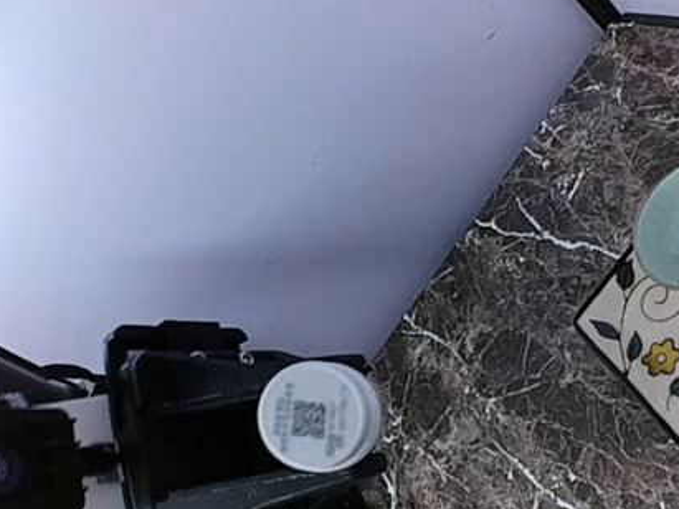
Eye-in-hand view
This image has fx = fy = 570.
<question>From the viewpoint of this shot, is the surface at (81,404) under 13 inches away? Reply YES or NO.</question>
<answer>YES</answer>
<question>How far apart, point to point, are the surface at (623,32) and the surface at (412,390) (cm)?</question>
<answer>~55.3 centimetres</answer>
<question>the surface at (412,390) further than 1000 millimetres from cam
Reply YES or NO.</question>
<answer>NO</answer>
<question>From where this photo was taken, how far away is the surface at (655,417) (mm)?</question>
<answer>~384 millimetres</answer>
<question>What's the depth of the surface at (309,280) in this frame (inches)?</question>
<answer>~30.1 inches</answer>
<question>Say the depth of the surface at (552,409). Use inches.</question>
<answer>~19.4 inches</answer>
